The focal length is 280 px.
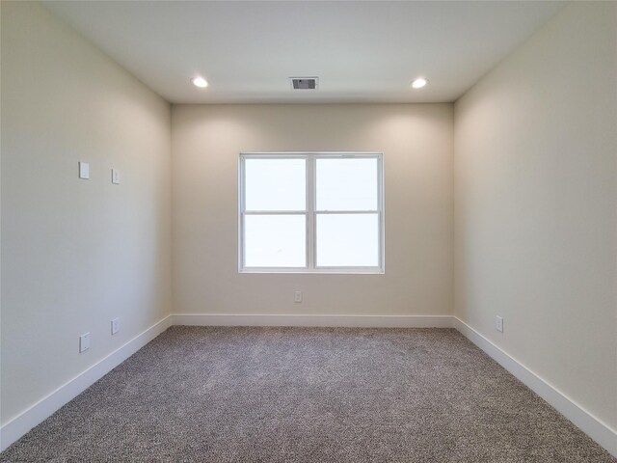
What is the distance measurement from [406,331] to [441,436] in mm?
1555

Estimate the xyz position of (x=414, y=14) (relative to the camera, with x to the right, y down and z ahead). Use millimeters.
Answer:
(694, -1424, 1826)

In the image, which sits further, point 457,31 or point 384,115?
point 384,115

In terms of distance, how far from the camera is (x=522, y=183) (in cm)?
214

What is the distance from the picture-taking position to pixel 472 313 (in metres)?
2.82

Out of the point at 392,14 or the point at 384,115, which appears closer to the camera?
the point at 392,14

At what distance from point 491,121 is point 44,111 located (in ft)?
11.2

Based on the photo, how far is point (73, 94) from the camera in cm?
196

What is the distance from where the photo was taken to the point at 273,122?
321 cm

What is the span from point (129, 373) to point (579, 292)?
3.22m

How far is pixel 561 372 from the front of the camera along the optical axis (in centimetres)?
179

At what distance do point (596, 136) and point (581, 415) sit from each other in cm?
161

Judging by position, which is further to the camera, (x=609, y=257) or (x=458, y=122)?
(x=458, y=122)

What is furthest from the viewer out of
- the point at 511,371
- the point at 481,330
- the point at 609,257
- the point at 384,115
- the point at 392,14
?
the point at 384,115

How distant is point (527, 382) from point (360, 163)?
2509mm

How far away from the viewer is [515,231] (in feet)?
7.27

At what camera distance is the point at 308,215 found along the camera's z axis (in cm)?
332

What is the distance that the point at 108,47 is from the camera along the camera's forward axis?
7.12ft

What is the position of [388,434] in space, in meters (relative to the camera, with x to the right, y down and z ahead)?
(0.46, 1.15, 1.58)

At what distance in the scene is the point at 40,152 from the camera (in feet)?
5.63

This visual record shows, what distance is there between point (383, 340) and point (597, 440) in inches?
61.3

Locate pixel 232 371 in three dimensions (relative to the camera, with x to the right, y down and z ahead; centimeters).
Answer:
(-62, 114, 226)

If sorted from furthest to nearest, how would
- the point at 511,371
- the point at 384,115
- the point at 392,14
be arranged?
the point at 384,115 > the point at 511,371 > the point at 392,14
